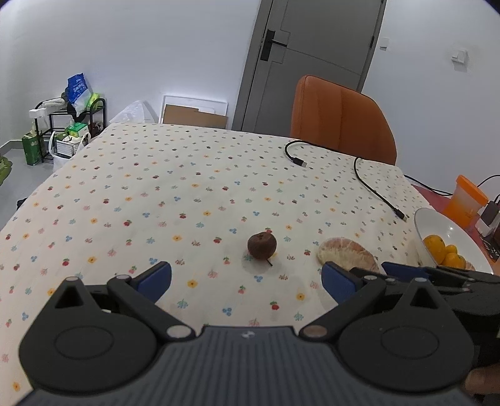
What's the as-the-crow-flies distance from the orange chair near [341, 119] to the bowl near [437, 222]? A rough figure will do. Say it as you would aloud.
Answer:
eighteen inches
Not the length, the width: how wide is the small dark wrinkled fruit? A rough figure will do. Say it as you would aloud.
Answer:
one inch
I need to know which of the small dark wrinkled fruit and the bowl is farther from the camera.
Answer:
the bowl
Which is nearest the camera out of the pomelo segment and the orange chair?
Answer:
the pomelo segment
